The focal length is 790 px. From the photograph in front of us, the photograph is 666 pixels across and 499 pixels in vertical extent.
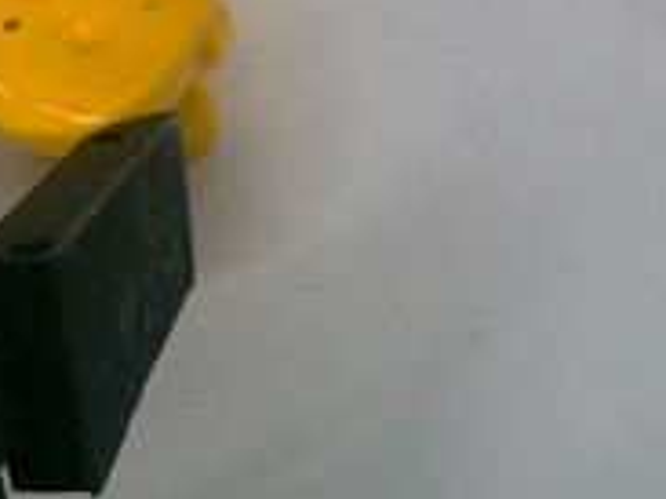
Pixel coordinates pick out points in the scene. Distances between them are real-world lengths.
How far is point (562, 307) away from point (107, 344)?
0.415ft

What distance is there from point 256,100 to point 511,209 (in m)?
0.07

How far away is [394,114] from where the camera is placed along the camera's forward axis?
0.674 feet

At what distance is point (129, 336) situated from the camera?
0.301 ft

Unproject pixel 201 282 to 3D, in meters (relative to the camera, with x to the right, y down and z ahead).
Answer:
(-0.029, 0.007, 0.182)

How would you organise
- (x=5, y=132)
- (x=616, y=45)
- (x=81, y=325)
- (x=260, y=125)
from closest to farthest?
(x=81, y=325) < (x=5, y=132) < (x=260, y=125) < (x=616, y=45)

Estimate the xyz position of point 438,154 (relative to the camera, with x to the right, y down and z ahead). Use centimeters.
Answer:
(2.7, -2.4, 20.1)

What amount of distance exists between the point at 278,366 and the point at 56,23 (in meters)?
0.09

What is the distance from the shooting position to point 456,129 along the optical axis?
0.20 meters

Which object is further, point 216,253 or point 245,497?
point 216,253

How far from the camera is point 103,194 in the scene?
85 mm

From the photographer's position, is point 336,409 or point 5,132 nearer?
point 5,132

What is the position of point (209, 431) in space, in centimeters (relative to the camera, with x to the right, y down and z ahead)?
(-2.5, 3.7, 16.9)

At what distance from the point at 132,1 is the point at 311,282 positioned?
0.07 metres

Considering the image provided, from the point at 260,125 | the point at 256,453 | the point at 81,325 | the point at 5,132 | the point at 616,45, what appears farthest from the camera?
the point at 616,45

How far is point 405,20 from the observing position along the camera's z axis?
0.22 meters

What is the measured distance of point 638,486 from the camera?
16.9cm

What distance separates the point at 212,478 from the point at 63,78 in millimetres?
87

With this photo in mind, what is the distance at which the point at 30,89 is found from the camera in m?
0.16

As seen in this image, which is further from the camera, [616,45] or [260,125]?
[616,45]

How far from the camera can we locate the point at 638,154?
8.10 inches

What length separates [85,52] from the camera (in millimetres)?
168

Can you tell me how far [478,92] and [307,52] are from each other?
4.8 centimetres
